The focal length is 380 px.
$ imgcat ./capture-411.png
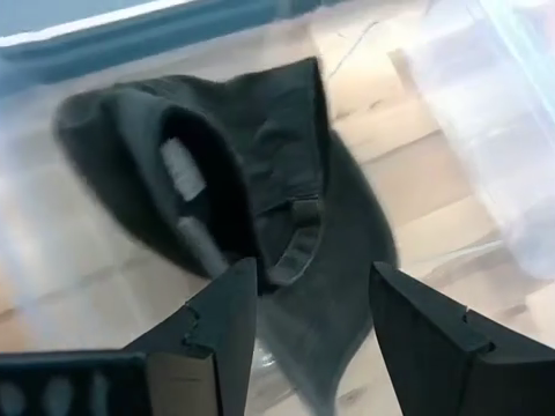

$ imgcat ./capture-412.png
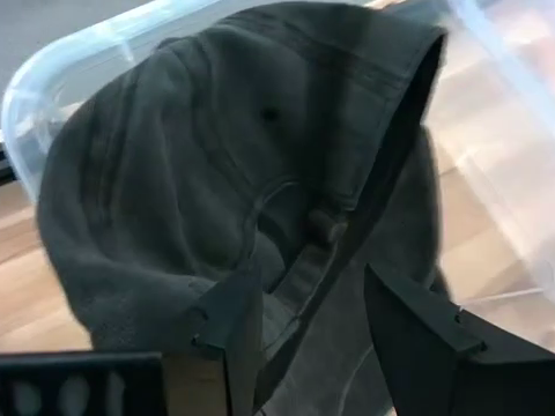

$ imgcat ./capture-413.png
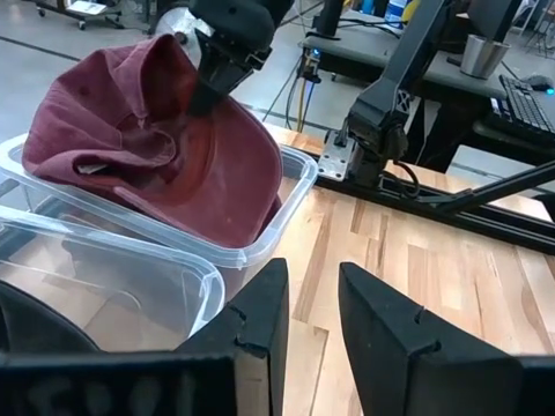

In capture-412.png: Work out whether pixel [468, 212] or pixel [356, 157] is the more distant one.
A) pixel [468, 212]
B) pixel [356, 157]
A) pixel [468, 212]
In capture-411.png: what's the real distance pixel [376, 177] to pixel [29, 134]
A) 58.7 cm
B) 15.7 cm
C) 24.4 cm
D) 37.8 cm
C) 24.4 cm
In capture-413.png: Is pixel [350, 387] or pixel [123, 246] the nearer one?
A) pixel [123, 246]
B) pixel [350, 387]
A) pixel [123, 246]
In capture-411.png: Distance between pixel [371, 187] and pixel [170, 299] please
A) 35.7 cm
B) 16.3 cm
B) 16.3 cm
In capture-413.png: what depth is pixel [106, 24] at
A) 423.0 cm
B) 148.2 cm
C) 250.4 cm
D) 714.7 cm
A) 423.0 cm
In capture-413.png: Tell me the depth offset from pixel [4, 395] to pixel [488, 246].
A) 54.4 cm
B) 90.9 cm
A) 54.4 cm
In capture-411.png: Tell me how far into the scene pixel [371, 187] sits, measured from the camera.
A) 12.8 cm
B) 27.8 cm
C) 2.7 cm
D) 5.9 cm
B) 27.8 cm
